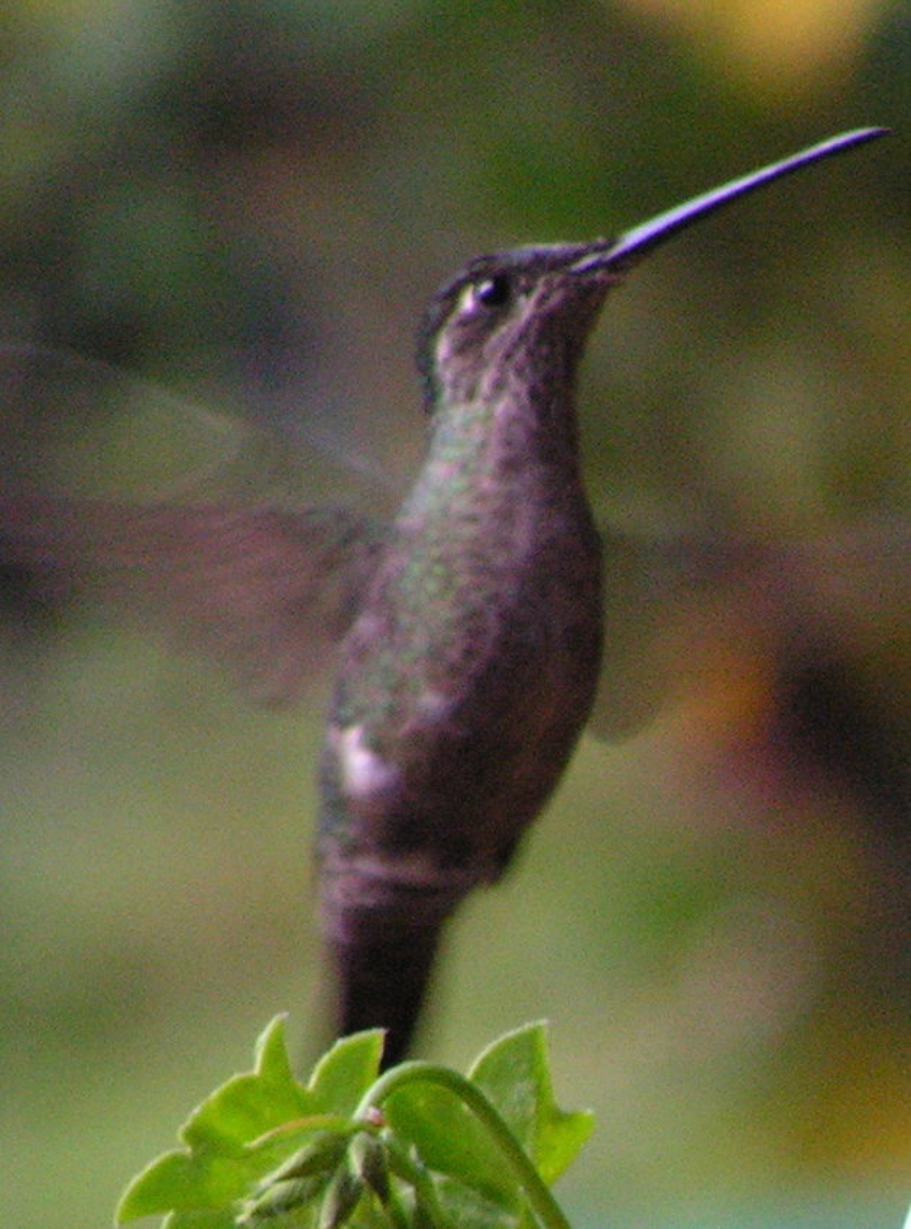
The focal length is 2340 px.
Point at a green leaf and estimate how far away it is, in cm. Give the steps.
Location: (531, 1099)
Edge pixels: (499, 1038), (566, 1167)
Span in pixels = sqrt((566 - 499)**2 + (1167 - 1038)**2) = 145 px
True span ~ 1.5 cm
Distance from the camera = focal length * true span / span in pixels = 2340 * 1.5 / 145 = 24.2 cm
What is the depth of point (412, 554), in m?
0.34
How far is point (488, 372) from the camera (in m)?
0.34
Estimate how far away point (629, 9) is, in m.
0.36
